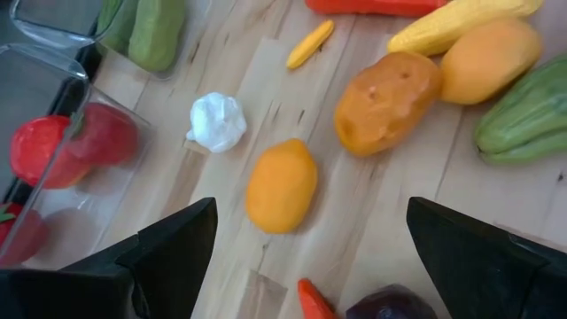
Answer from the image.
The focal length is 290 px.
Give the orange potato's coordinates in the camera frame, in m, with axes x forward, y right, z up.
[0.212, 0.074, 0.046]
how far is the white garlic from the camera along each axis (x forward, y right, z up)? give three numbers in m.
[0.266, -0.064, 0.036]
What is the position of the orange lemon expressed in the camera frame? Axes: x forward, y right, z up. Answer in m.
[0.225, -0.004, -0.018]
